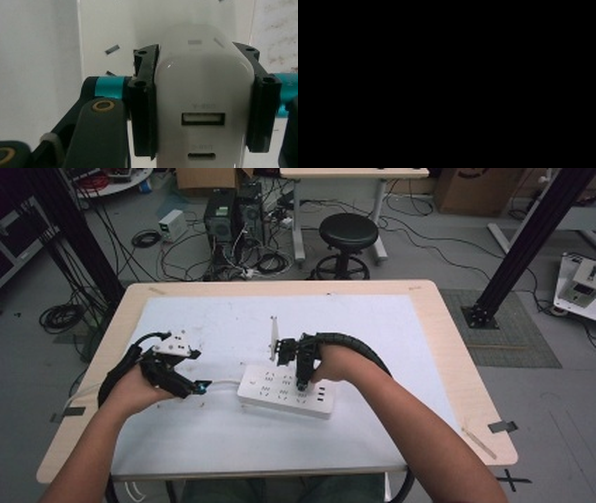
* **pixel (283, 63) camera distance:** 6.0 inches.
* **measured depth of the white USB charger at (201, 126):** 3.4 inches.
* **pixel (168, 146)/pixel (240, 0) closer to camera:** Pixel (168, 146).
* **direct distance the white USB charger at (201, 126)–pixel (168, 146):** 0.5 inches.
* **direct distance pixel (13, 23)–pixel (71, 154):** 5.0 inches.
